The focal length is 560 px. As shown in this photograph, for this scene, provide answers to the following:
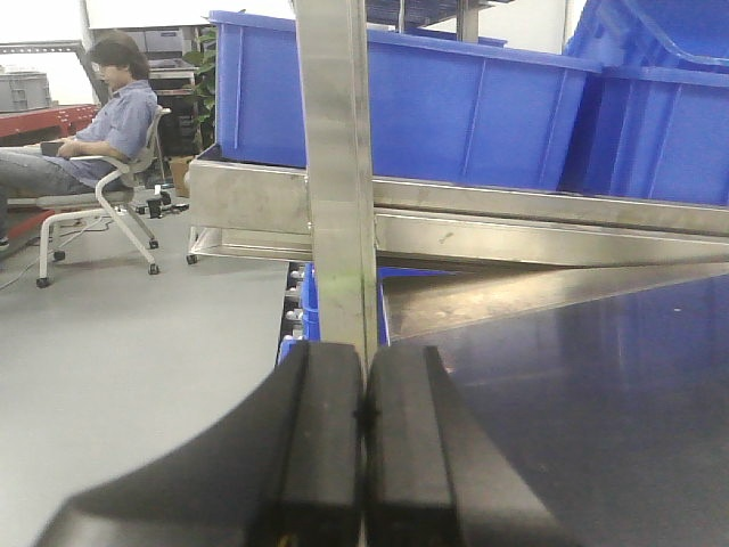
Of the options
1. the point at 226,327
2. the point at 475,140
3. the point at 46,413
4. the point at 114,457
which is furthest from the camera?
the point at 226,327

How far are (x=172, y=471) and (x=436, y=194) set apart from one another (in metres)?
0.56

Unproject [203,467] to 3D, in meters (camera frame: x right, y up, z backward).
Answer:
(-0.018, -0.027, -0.071)

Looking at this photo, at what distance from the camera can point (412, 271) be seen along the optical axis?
2.046 ft

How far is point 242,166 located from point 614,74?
447mm

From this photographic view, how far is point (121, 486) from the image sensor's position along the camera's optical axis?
6.5 centimetres

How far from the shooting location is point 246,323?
7.551 feet

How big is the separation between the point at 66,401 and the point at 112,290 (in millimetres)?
989

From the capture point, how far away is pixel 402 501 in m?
0.07

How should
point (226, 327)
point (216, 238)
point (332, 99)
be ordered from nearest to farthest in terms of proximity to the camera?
point (332, 99) → point (216, 238) → point (226, 327)

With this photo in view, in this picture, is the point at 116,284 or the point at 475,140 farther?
the point at 116,284

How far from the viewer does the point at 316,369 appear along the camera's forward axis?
0.10m

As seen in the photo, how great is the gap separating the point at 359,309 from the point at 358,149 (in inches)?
6.59

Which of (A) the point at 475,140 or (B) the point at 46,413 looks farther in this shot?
(B) the point at 46,413

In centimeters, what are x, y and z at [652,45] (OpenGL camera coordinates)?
(35.4, 24.0, -67.4)

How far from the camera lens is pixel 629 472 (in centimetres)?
30.2

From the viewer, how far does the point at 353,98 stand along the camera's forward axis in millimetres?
525

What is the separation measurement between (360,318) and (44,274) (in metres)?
2.74

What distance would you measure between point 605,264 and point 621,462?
347 millimetres

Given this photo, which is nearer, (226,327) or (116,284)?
(226,327)

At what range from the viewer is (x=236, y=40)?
656 millimetres

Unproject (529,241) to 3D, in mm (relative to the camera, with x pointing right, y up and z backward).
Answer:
(187, 8, -599)

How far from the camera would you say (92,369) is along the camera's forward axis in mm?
1999
